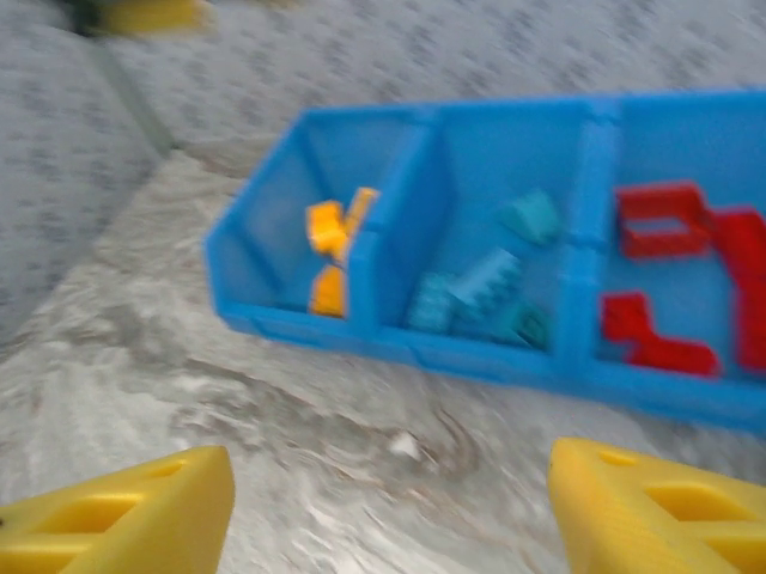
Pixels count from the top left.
Hey, can you tell me if the blue lego at [530, 215] is narrower than 2 cm?
[A] Yes
[B] No
-> B
Which way sideways should the blue lego at [530, 215] move so that it sits halfway across the photo horizontally?
[A] right
[B] left
-> B
Looking through the camera, how would the blue bin at [445, 164] have to move, left/right, up/down and forward/back, to end up at the blue lego at [530, 215]?
[A] 7 cm to the right, 6 cm up and 3 cm back
[B] 7 cm to the right, 6 cm down and 3 cm back
[C] 7 cm to the left, 6 cm down and 3 cm back
[D] 7 cm to the left, 6 cm up and 3 cm back
-> B
